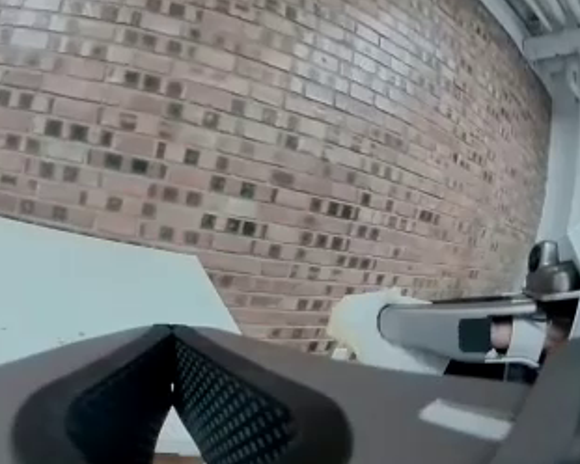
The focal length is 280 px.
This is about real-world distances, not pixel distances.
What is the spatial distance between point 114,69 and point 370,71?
0.899 meters

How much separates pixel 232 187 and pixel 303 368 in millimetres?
779

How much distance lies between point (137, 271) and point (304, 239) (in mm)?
592

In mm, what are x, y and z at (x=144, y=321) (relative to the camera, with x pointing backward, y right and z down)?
(-407, -220, 153)

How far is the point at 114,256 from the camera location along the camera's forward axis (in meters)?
0.587

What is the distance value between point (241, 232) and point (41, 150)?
0.643 meters

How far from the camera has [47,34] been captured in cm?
43.4

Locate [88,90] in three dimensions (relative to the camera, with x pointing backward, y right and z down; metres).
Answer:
(-0.541, -0.503, -0.377)

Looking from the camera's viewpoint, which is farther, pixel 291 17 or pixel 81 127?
pixel 291 17

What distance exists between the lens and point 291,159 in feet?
2.984

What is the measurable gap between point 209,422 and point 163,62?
81.7 centimetres

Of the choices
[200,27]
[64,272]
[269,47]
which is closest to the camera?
[64,272]

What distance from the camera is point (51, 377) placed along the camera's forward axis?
5.4 cm

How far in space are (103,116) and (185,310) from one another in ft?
1.801

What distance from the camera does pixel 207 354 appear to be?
0.288 ft

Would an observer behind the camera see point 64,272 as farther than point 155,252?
No

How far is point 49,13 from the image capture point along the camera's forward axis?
417mm

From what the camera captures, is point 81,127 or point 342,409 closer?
point 342,409

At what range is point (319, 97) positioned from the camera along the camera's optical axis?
2.999 ft

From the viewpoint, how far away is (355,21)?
0.934m

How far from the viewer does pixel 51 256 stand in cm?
44.7

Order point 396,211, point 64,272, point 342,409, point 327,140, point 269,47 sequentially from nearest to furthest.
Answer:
point 342,409 → point 64,272 → point 269,47 → point 327,140 → point 396,211

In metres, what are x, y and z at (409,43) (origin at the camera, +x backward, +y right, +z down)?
(-1.100, 0.566, -0.748)
